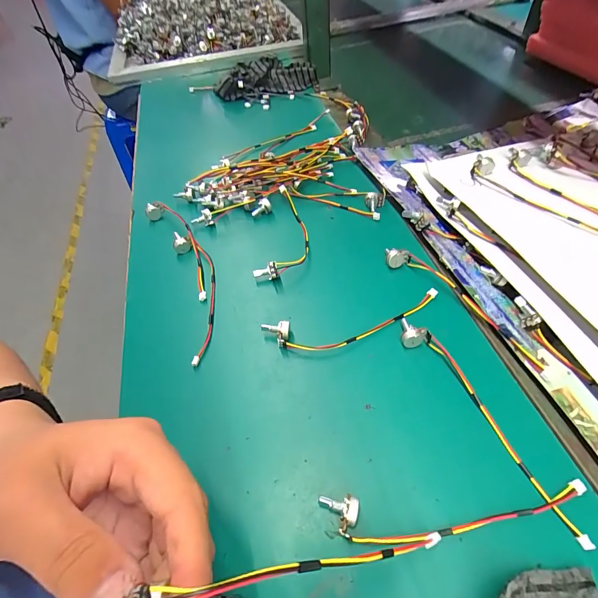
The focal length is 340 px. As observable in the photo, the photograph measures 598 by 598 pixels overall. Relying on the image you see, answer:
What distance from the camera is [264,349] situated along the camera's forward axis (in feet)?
0.955

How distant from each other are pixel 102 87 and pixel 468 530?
1512 mm

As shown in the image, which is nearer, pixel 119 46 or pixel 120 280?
pixel 119 46

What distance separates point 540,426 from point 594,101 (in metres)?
0.528

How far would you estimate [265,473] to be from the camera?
0.232 metres

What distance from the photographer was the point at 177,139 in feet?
2.439

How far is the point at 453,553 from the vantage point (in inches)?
7.75

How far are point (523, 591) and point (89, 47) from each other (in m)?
1.583

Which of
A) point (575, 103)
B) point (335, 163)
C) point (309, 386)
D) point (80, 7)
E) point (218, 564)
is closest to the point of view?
point (218, 564)

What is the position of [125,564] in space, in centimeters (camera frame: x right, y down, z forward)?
(-6.1, 9.4, 12.0)

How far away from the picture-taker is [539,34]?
59.5 centimetres

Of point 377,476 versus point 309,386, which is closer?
point 377,476

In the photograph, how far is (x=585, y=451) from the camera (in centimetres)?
21.8

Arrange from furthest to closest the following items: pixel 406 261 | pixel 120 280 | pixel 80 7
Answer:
pixel 120 280 → pixel 80 7 → pixel 406 261

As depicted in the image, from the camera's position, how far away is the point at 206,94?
614 millimetres

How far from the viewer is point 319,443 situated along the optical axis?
9.45 inches

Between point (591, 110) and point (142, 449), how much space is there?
2.273ft

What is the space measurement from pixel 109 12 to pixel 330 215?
1.158 meters

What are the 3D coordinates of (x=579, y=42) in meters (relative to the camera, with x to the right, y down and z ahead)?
(0.509, -0.465, 0.607)

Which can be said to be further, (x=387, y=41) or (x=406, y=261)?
(x=387, y=41)

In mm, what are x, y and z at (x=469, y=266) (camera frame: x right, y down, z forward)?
(164, -32, 321)

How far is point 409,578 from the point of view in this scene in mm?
192

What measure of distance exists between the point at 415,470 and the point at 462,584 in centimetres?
6.1
